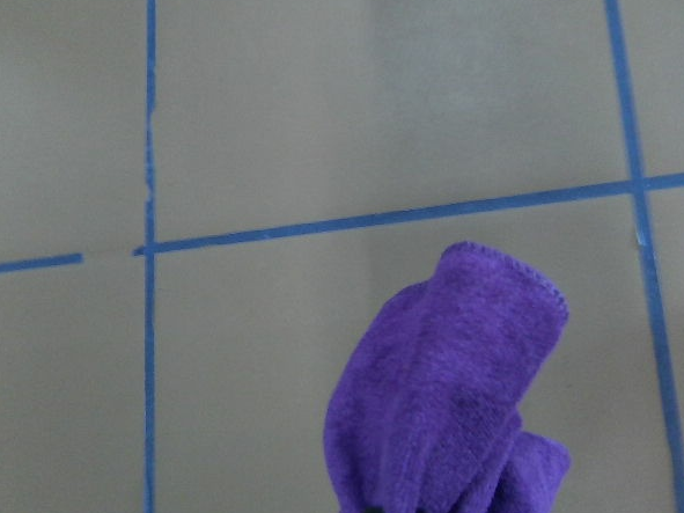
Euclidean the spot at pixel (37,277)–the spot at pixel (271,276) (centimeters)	23.8
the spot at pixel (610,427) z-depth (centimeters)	37.1
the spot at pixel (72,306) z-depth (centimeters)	49.7
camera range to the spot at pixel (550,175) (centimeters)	40.2
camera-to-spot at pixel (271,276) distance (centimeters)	45.0
